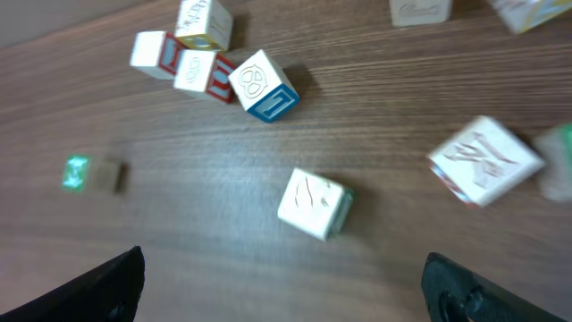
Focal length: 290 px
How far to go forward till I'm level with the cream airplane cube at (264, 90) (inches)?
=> To be level with the cream airplane cube at (264, 90), the gripper must still advance 4.2 inches.
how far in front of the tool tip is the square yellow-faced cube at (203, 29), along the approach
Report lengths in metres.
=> Depth-wise, along the approach, the square yellow-faced cube at (203, 29) lies in front of the fingers by 0.155 metres.
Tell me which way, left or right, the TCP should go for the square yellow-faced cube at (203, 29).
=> Horizontally, the square yellow-faced cube at (203, 29) is offset from the gripper to the left.
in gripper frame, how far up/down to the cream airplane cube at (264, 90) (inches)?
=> In the gripper's own frame, the vertical correction needed to align with the cream airplane cube at (264, 90) is 1.4 inches up.
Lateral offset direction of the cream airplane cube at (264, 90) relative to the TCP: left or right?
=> The cream airplane cube at (264, 90) is positioned to the gripper's left.
